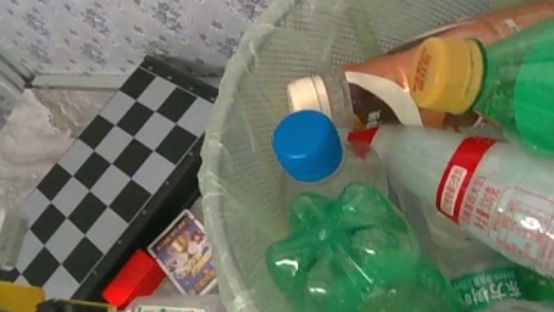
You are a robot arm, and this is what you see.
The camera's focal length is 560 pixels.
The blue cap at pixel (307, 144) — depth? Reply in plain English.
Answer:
In this image, the depth of the blue cap at pixel (307, 144) is roughly 25.6 centimeters.
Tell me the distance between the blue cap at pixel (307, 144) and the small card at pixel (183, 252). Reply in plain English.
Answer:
Straight-line distance, the blue cap at pixel (307, 144) to the small card at pixel (183, 252): 33.7 centimeters.
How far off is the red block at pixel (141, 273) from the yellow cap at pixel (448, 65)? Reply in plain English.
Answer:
The red block at pixel (141, 273) lies at a distance from the yellow cap at pixel (448, 65) of about 41.0 centimeters.
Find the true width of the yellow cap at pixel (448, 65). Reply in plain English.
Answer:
The width across the yellow cap at pixel (448, 65) works out to 2.7 centimeters.
